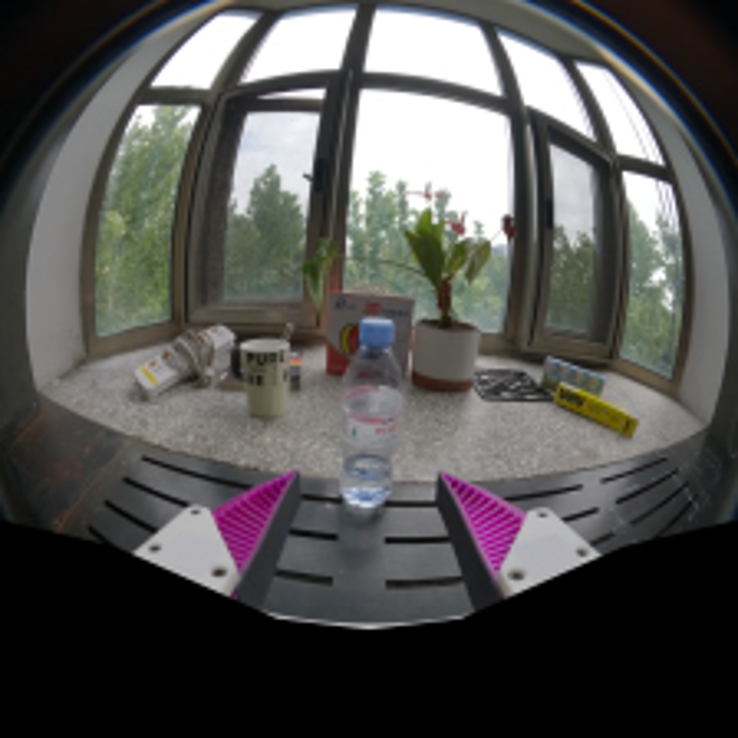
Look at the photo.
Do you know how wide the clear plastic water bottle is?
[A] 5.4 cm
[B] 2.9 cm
A
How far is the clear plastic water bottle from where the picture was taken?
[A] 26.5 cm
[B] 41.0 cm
A
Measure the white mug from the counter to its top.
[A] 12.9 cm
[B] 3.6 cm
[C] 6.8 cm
A
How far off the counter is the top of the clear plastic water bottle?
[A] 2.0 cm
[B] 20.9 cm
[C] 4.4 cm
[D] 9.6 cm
B
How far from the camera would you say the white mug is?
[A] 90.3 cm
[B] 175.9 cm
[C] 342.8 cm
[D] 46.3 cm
D
